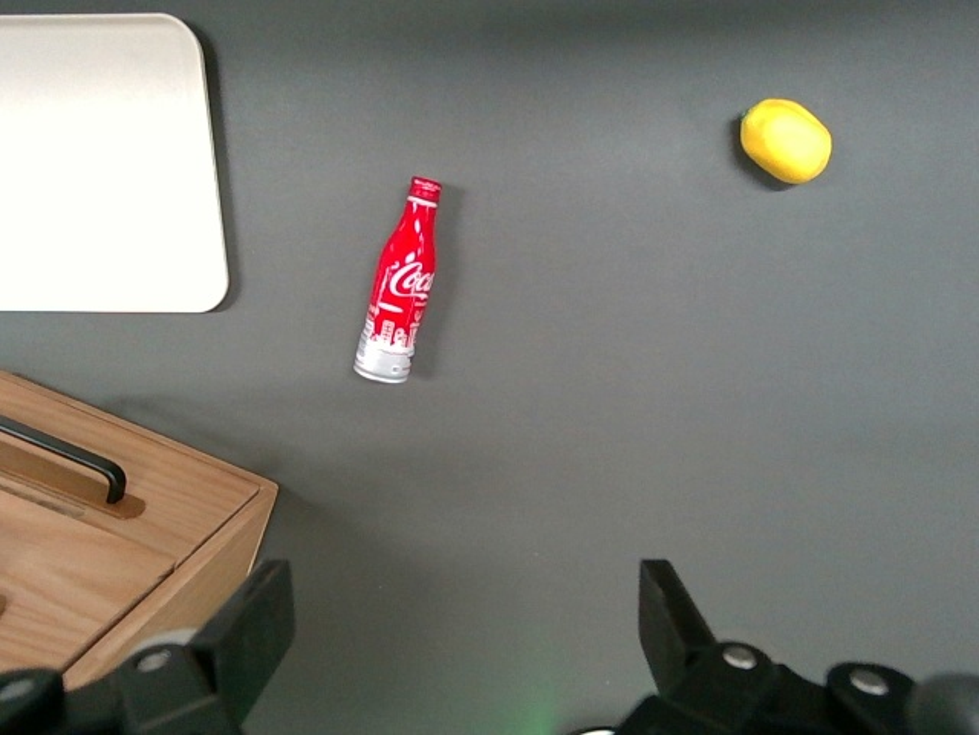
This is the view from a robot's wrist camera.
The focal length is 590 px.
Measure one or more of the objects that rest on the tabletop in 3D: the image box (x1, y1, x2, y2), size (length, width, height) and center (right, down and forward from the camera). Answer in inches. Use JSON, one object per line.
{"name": "yellow lemon", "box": [740, 98, 832, 184], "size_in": [3.1, 2.2, 1.7], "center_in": [9.9, -7.7, 19.9]}
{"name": "red coca-cola bottle", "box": [353, 178, 442, 383], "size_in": [7.3, 2.0, 2.0], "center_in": [-3.0, -3.1, 21.6]}

